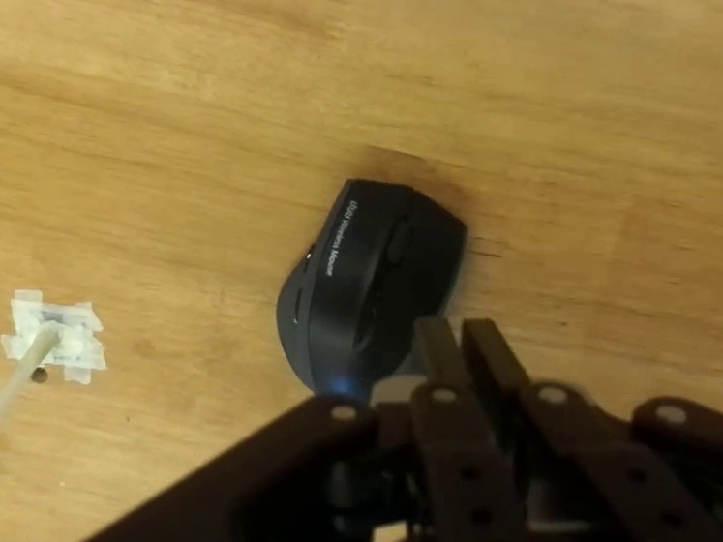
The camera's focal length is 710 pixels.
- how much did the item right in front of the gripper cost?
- Can't tell from the photo.
- Is it the surface at (194, 0) or the surface at (577, 370) that's closer to the camera?
- the surface at (194, 0)
- Find the depth of the mouse at (374, 283). In inches, please.
- approx. 10.6 in
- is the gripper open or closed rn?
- It looks nearly closed, with the fingertips close together.
- How far away does the surface at (61, 86) sit from the point where this was shot, in inches?
- approx. 10.8 in
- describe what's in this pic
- A black wireless mouse sits on a wooden surface in front of a dark gripper, with a pale rod and a patch of white tape off to the left.
- From where this photo was taken, how far away is the surface at (703, 321), in inches?
- approx. 12.1 in
